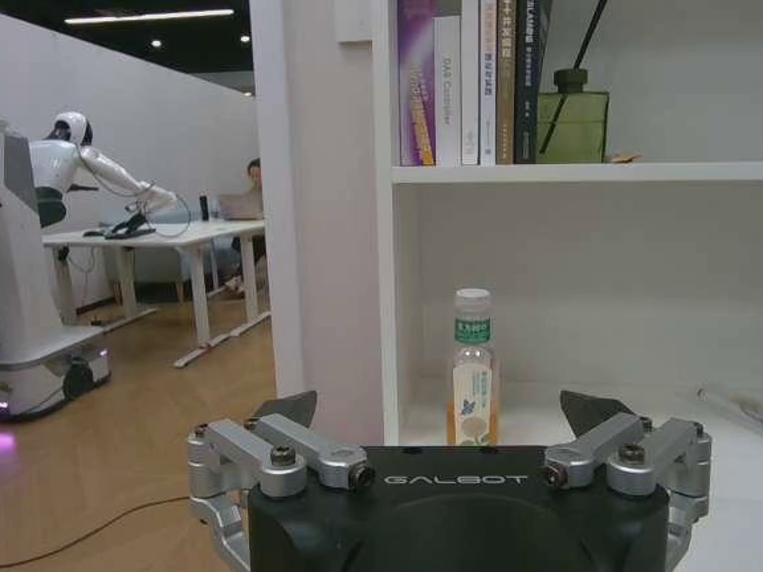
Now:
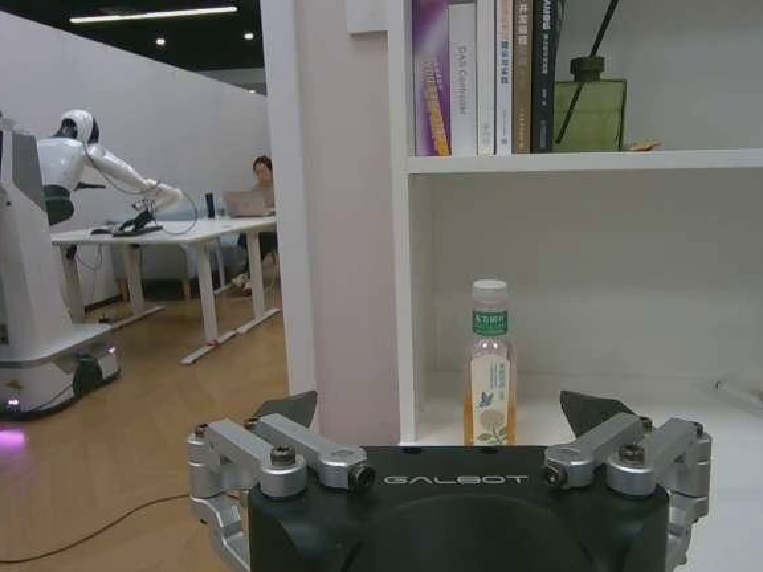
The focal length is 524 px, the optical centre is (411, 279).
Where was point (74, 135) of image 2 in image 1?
[68, 137]
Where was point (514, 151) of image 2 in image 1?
[498, 162]
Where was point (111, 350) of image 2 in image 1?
[103, 352]
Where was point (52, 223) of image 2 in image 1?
[44, 224]
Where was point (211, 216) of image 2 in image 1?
[205, 219]
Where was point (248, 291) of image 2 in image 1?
[241, 294]
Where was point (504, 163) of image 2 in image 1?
[487, 173]
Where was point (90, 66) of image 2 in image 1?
[84, 68]
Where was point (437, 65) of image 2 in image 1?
[422, 76]
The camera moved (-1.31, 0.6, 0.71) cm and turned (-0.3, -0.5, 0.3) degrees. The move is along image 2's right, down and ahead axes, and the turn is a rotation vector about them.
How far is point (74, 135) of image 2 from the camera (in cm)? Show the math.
In image 1: (68, 137)
Lens distortion: small
Without the rotation = (68, 137) rotated by (0.3, 0.5, -0.3) degrees = (73, 137)
Shift in y = 137 - 135 = 2 px, too small to triangulate
Depth by eye ≈ 266.6 cm
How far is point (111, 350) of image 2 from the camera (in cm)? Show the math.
In image 1: (103, 352)
Lens distortion: small
Without the rotation = (103, 352) rotated by (0.3, 0.5, -0.3) degrees = (110, 350)
Shift in x = 110 - 111 = -1 px, too small to triangulate
Depth by eye ≈ 274.3 cm
